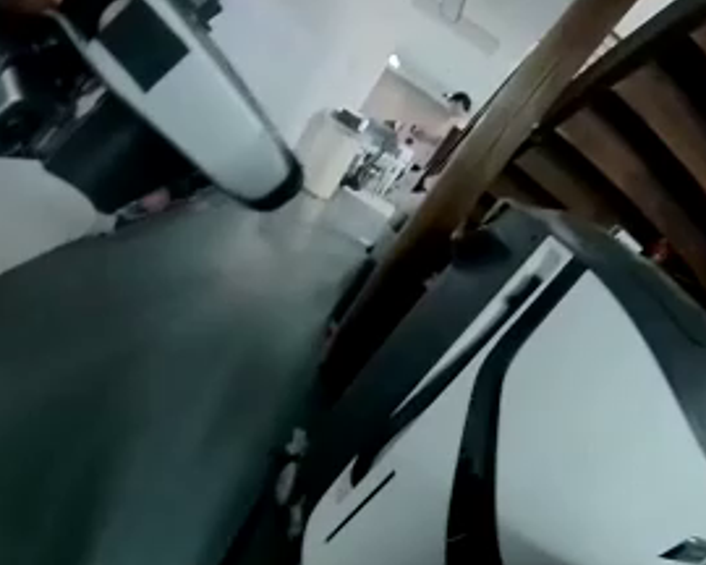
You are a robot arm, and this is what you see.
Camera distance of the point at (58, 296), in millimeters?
1308 mm or so.
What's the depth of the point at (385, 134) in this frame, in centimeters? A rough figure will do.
That's 507 cm.
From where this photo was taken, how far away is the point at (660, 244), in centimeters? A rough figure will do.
About 122 cm.
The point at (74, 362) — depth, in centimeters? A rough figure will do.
Roughly 111 cm from the viewpoint.
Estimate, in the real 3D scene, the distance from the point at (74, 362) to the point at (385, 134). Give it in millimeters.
Roughly 4638 mm in a straight line.
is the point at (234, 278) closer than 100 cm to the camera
No
